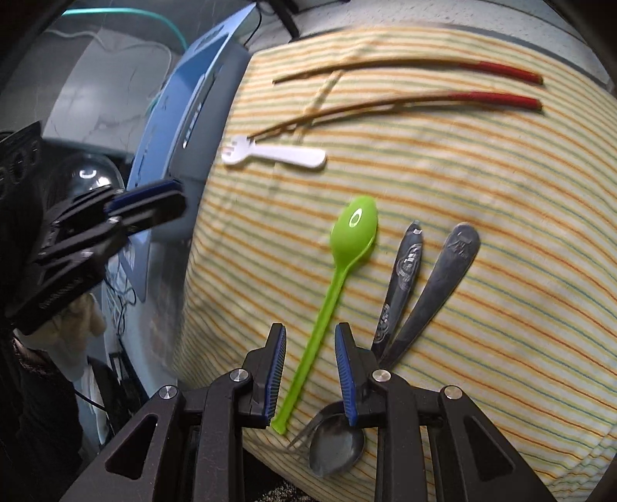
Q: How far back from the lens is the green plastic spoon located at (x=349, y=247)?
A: Depth: 12.5 centimetres.
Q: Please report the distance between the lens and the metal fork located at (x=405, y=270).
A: The depth is 11.0 centimetres.
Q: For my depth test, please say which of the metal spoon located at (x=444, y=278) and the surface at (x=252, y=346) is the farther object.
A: The surface at (x=252, y=346) is farther.
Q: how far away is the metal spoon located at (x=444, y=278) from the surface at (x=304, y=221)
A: About 8.7 centimetres.
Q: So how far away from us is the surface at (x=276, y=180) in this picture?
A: About 15.9 centimetres from the camera.
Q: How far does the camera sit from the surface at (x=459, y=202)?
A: Its depth is about 9.5 centimetres.
